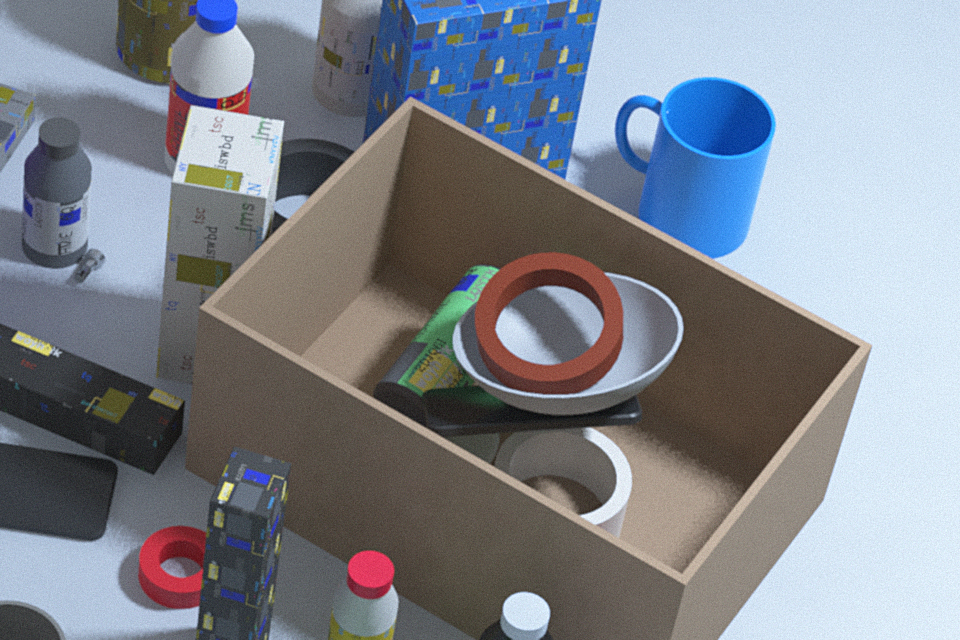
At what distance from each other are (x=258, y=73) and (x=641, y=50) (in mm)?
315

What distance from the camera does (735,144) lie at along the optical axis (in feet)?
8.478

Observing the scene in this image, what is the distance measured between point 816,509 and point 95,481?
0.516 meters

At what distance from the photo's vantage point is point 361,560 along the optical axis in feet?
7.204

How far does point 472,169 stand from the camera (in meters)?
2.407

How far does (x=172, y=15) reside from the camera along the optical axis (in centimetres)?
256.6

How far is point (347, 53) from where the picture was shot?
8.459ft

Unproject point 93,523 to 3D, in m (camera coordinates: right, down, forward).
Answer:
(-0.267, 0.140, 2.318)

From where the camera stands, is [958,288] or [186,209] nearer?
[186,209]

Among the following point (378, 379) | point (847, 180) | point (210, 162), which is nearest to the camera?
point (210, 162)

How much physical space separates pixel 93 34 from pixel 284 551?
530 mm

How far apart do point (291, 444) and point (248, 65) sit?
13.62 inches

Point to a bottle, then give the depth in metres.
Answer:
(56,197), 2.426 metres

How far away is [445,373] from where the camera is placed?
2349 mm

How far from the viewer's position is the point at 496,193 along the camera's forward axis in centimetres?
240.8

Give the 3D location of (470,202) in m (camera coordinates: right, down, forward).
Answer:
(-0.007, -0.085, 2.430)

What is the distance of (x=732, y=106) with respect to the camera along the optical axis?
8.402ft

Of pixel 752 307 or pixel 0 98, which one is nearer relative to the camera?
pixel 752 307
